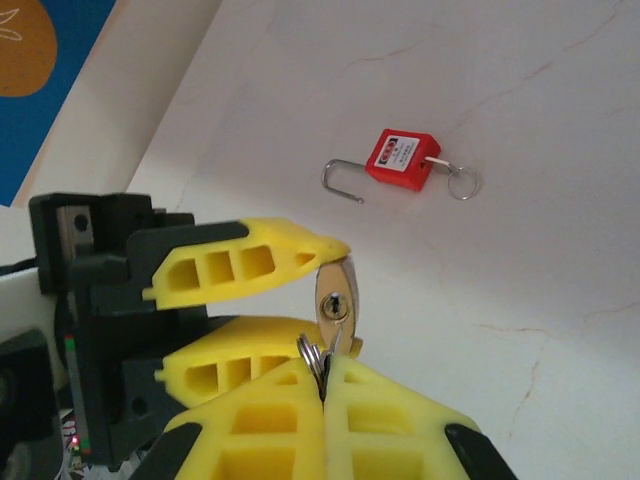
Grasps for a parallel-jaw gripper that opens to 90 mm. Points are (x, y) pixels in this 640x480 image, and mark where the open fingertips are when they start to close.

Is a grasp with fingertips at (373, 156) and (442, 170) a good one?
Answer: No

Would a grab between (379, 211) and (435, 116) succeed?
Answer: Yes

